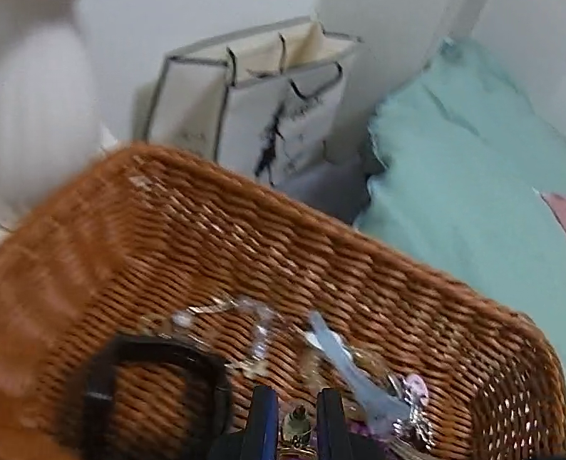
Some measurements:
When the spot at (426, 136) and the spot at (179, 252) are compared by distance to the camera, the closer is the spot at (179, 252).
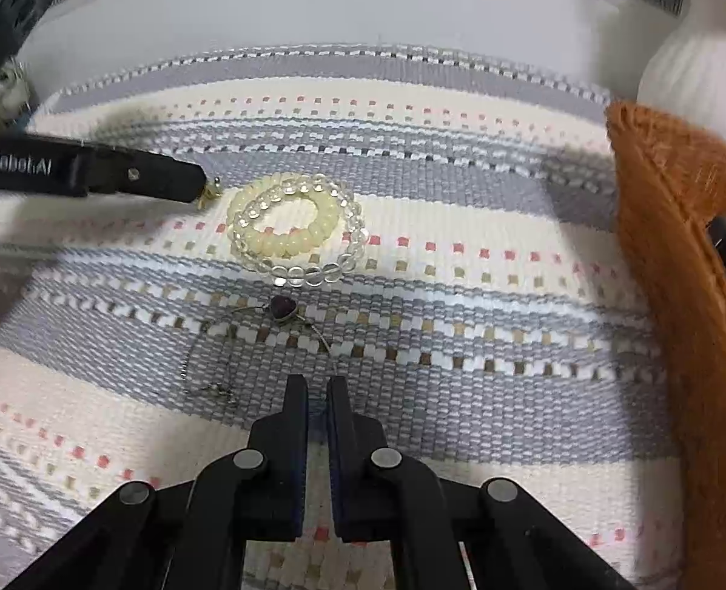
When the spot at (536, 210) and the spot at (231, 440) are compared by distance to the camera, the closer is the spot at (231, 440).
